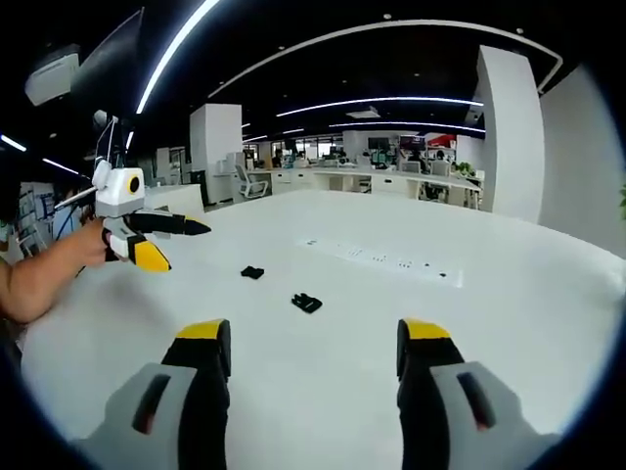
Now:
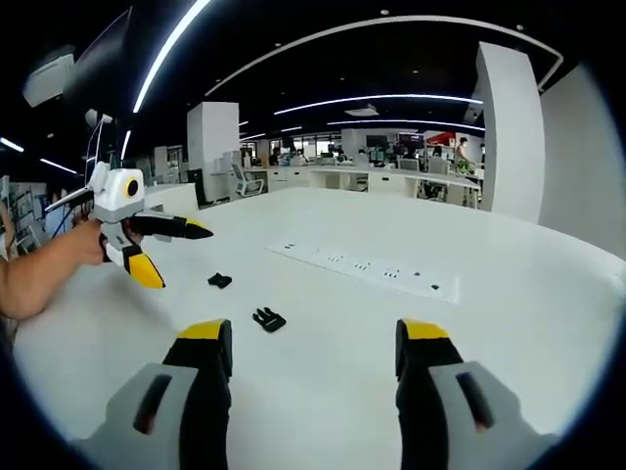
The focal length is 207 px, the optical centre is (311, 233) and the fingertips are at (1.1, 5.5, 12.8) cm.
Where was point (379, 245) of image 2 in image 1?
[389, 241]
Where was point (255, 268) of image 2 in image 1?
[279, 262]
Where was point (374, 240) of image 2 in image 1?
[384, 237]
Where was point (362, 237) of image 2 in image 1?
[373, 235]
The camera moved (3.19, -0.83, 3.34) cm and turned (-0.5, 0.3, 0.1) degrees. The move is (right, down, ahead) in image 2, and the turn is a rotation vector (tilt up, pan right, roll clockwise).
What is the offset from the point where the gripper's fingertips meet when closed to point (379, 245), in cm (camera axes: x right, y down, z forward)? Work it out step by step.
Same point in image 1: (389, 241)
Lens distortion: too large to triangulate
Depth ≈ 32.8 cm
Right of the camera ≈ 11.1 cm
Down from the camera ≈ 1.9 cm
Offset = (right, down, depth) - fingertips = (11.1, 1.9, 32.8) - (1.1, 5.5, 12.8) = (10.0, -3.6, 20.0) cm
Between the fingers? no
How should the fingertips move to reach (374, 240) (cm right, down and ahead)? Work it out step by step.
Same point in image 1: (384, 237)
Lens distortion: too large to triangulate
Depth ≈ 34.9 cm
Right of the camera ≈ 10.8 cm
Down from the camera ≈ 1.2 cm
Offset = (right, down, depth) - fingertips = (10.8, 1.2, 34.9) - (1.1, 5.5, 12.8) = (9.7, -4.3, 22.1) cm
Between the fingers? no
